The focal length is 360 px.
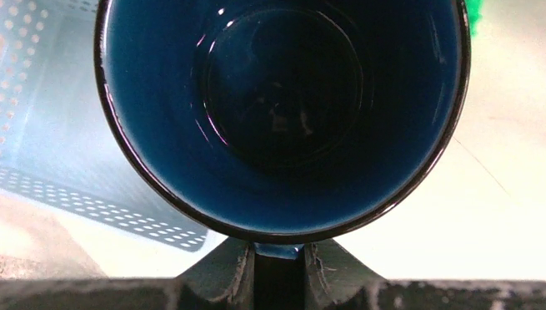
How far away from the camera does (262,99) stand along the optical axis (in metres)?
0.162

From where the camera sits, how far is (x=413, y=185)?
0.091 m

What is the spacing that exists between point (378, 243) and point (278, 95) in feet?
0.796

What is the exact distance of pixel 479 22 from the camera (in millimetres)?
361

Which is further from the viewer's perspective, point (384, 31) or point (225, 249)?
point (384, 31)

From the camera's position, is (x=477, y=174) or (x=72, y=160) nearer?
(x=477, y=174)

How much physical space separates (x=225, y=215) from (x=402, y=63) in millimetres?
74

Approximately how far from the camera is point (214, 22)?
137 millimetres

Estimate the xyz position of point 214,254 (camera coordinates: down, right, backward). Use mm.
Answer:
(26, -15, -93)

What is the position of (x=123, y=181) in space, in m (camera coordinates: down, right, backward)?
(0.030, -0.163, -0.399)

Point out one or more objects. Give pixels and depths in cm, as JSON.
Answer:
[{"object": "dark blue mug", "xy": [182, 160], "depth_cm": 11.2}]

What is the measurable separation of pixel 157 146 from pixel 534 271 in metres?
0.378

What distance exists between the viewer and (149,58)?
110mm

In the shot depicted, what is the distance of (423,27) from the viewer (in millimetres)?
99

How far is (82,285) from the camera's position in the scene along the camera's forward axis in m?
0.035

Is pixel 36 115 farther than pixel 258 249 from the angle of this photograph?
Yes

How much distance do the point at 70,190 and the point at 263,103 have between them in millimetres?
324

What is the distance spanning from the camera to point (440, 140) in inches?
3.55
